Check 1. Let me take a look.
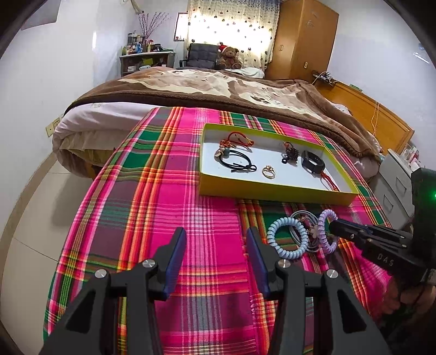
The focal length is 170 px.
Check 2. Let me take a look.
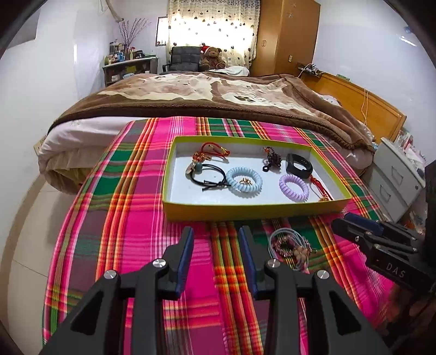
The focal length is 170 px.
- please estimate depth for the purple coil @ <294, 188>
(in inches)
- 9.8 inches
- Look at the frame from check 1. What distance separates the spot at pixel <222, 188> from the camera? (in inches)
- 7.8 inches
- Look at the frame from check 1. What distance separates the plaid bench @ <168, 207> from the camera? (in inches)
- 7.4 inches
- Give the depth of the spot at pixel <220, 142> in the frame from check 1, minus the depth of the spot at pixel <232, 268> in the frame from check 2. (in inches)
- 5.4 inches
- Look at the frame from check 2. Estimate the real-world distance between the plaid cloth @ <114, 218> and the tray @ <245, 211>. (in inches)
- 6.2 inches
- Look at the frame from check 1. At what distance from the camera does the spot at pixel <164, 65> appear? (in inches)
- 69.7 inches
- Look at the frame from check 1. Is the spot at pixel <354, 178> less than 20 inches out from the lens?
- yes
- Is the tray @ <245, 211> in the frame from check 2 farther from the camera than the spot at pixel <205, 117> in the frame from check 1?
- no
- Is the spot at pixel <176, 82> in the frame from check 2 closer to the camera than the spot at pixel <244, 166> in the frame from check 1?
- no
